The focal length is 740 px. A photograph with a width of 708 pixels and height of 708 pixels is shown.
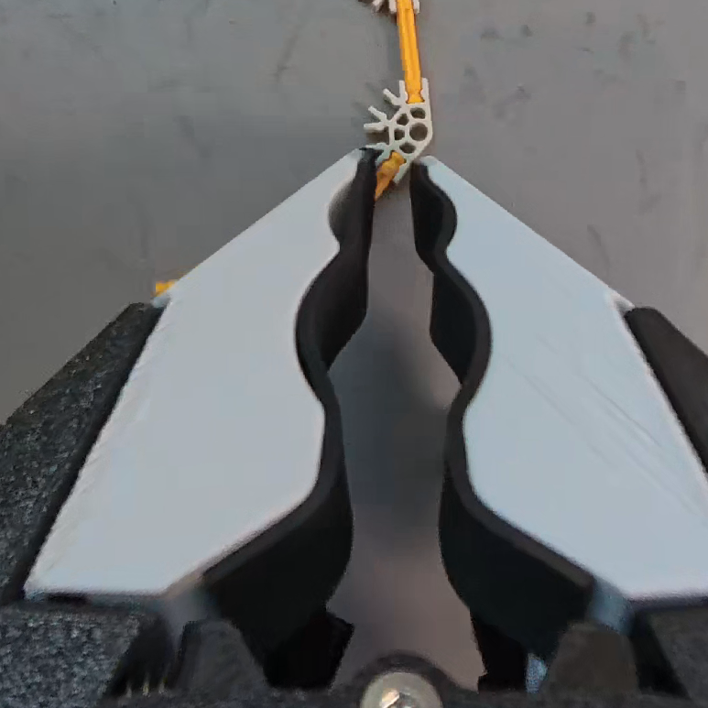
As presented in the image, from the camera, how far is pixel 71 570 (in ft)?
0.232

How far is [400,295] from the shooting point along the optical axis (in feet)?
0.510

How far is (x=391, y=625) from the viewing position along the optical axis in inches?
6.36

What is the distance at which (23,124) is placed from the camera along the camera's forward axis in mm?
160
